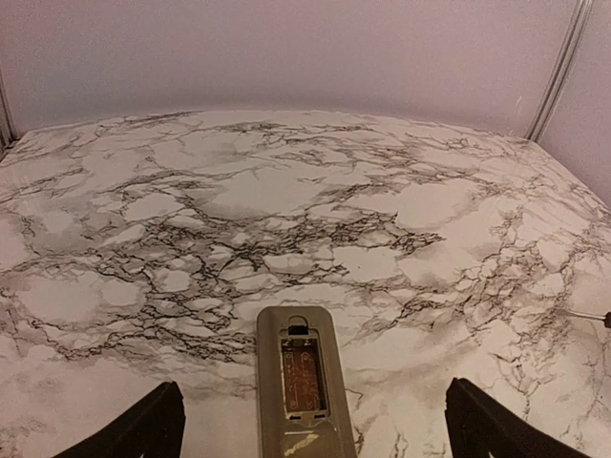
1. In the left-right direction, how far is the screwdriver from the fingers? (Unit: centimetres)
28.4 centimeters right.
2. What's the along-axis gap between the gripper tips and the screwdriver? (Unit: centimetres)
About 13.9 centimeters along the axis.
